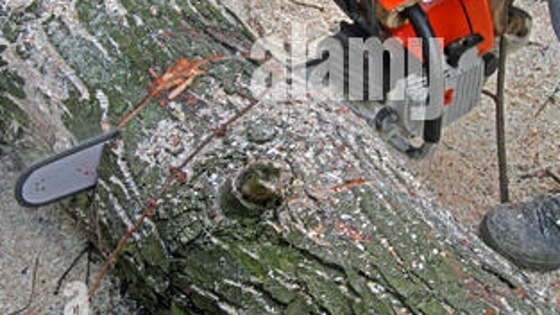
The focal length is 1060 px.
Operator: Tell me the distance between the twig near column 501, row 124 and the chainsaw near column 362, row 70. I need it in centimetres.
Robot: 28.2cm
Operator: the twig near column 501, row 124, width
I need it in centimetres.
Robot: 1.5cm
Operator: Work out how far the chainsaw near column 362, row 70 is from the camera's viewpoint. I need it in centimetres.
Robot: 165.8cm
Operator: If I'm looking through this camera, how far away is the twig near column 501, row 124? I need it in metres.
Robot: 1.784m
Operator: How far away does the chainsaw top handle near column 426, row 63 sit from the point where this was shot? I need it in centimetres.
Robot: 157.8cm
